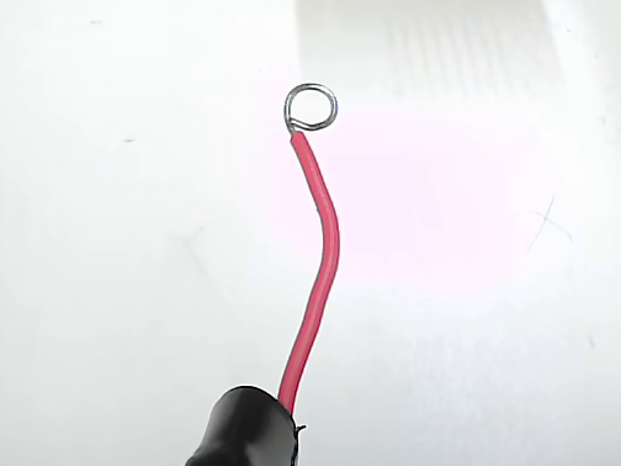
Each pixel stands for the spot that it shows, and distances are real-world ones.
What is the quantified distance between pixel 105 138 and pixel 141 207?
3.0 cm

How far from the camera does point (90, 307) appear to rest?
0.25 metres

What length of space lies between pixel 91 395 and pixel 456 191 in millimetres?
126

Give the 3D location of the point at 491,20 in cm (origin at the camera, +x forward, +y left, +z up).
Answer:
(28.8, -6.3, 7.6)

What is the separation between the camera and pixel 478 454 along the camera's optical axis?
8.85 inches

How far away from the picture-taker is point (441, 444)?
227 mm

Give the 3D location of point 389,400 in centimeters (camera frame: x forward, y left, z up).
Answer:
(23.3, -2.2, -4.6)

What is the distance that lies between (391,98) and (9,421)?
160 mm

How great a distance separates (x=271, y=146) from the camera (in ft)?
0.88

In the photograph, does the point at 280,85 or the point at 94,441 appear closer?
the point at 94,441

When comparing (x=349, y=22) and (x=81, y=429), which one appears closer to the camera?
(x=81, y=429)

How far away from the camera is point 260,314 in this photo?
0.802ft

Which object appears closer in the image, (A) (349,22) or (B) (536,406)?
(B) (536,406)

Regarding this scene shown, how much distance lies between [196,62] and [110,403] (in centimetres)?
12.0

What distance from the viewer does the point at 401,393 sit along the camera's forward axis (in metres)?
0.23

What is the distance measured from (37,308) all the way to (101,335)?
0.077 ft

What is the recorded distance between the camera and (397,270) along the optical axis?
249 mm

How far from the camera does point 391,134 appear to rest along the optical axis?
0.27m

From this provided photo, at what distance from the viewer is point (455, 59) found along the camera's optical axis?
0.922 feet

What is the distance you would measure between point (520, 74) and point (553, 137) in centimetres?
2.6

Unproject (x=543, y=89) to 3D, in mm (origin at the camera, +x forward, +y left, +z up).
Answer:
(275, -78, 49)
